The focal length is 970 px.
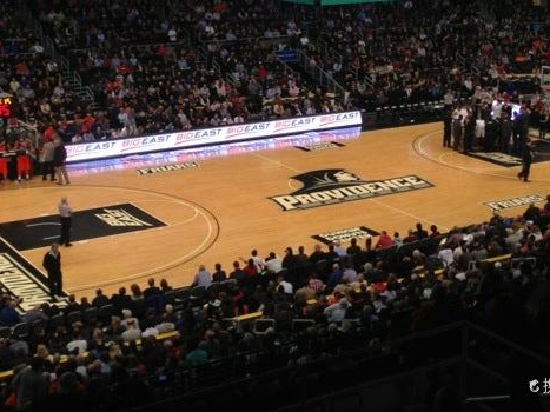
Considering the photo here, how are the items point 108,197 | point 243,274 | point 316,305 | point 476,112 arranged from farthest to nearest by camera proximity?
point 476,112 → point 108,197 → point 243,274 → point 316,305

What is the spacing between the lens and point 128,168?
100 feet

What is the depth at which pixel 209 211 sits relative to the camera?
2582 cm

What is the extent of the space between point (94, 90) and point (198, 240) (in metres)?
14.1

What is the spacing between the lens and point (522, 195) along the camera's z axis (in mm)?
27214

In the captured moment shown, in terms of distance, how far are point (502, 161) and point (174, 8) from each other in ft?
55.8

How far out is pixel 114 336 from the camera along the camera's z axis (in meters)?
15.6

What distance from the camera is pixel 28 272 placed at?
2130 centimetres

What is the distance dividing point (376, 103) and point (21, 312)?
22.7 meters

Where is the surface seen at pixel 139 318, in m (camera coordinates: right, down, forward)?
(-2.43, 2.02, 17.51)

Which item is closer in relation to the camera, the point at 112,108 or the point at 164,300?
the point at 164,300

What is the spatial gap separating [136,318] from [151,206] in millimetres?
9831

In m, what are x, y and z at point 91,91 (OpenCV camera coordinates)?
(-6.74, -4.21, 35.77)

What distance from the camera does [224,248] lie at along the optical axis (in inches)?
899

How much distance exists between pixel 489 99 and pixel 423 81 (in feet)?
18.6

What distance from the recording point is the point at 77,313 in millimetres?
16541

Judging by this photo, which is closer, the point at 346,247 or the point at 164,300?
the point at 164,300

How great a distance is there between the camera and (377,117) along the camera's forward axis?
38.6 m

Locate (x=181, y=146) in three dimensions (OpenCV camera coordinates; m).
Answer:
(-3.18, -2.03, 33.35)

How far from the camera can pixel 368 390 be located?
954cm

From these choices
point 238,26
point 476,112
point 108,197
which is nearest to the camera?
point 108,197

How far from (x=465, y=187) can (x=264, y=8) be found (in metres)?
19.1

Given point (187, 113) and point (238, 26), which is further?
point (238, 26)
